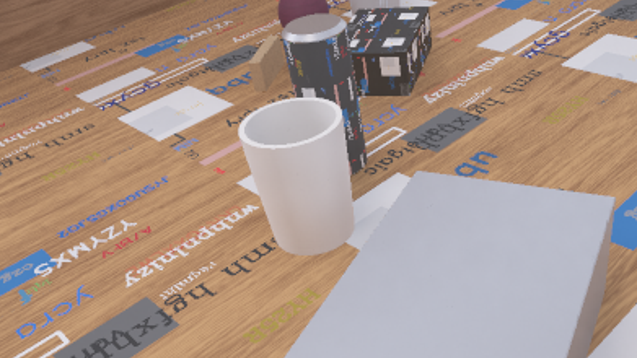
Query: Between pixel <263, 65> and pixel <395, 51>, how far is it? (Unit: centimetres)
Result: 16.4
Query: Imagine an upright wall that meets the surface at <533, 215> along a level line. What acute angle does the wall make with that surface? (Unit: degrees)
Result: 90
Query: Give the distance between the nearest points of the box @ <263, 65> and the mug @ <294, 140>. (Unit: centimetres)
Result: 21.9
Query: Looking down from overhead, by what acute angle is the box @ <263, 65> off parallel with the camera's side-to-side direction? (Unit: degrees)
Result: 77
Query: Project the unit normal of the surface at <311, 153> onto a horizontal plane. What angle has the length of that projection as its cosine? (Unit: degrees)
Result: 2
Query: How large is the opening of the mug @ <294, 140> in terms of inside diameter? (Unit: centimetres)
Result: 6.7
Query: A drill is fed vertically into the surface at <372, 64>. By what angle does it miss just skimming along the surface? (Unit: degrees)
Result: 0
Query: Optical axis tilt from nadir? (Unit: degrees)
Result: 59
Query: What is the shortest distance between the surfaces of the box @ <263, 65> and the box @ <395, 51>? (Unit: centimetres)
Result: 8.5
